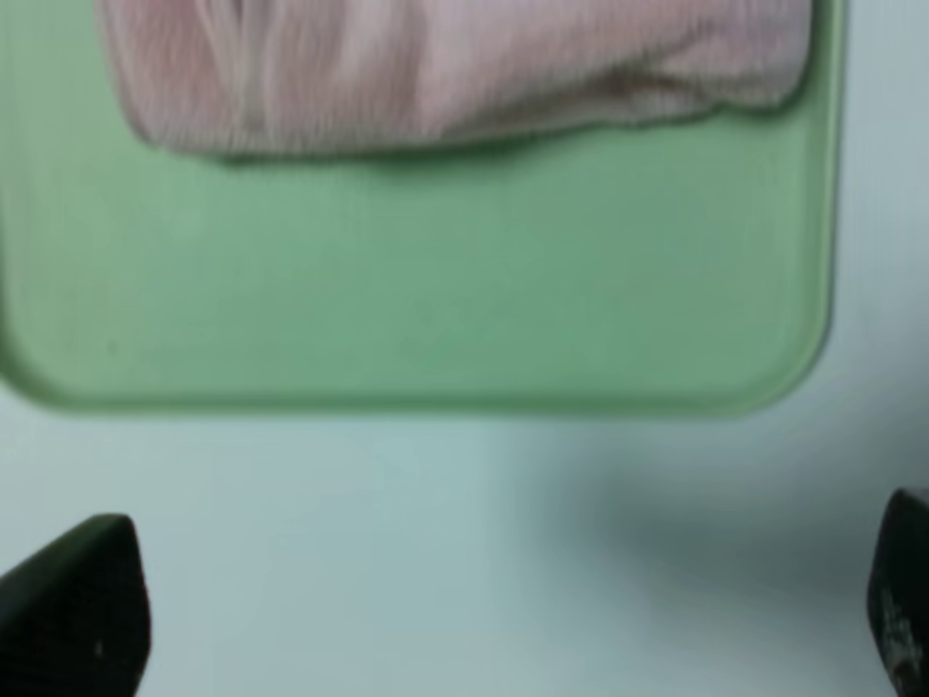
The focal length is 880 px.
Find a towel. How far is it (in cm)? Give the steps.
Location: (452, 74)
Opposite edges: (113, 77), (800, 77)
Apparent span = 800 − 113 = 687 px
True span ≈ 20.0 cm
Depth = focal length × true span ÷ apparent span = 880 × 20.0 ÷ 687 = 25.6 cm
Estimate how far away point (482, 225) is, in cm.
27.6
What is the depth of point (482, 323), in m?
0.281
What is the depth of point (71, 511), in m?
0.314
